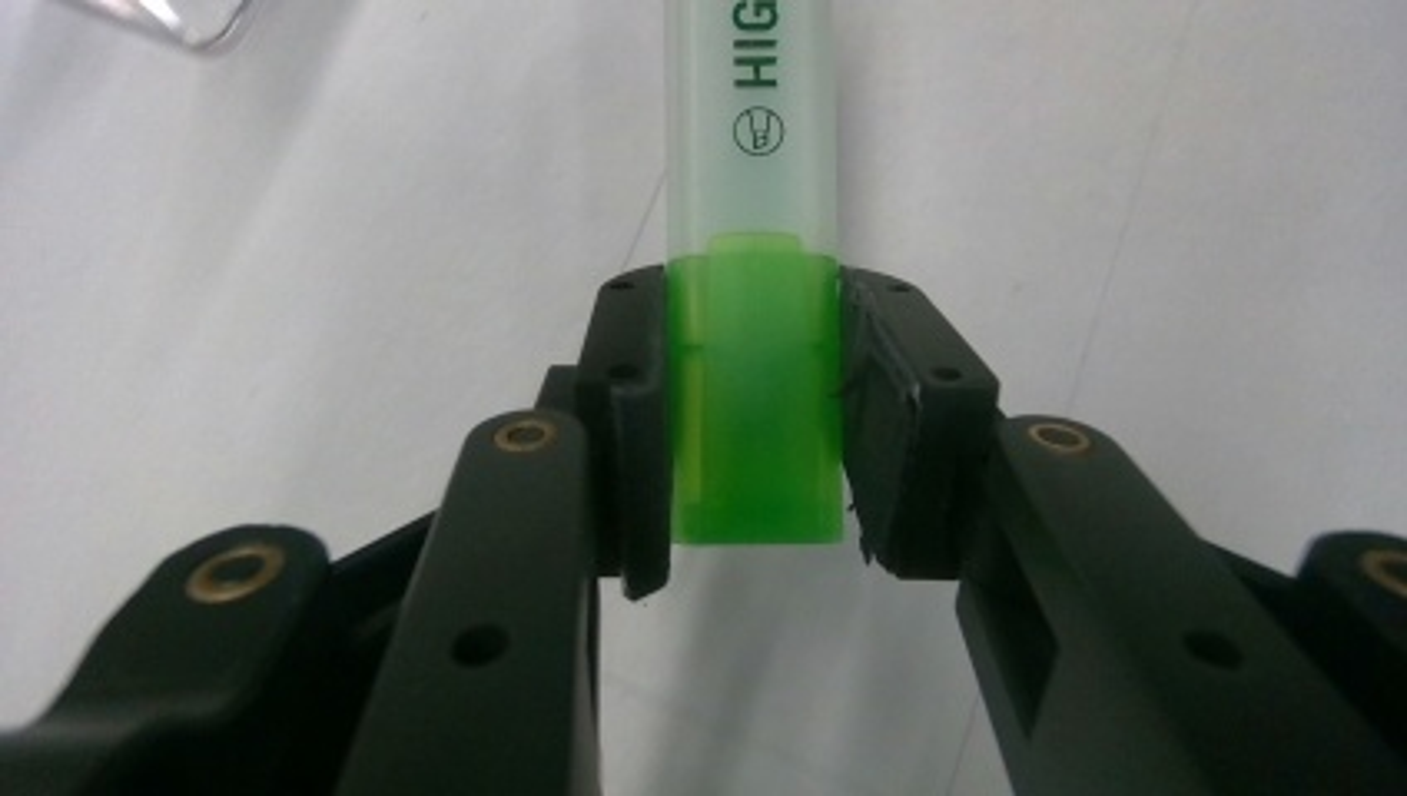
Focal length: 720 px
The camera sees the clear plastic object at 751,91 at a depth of 10.3 cm.
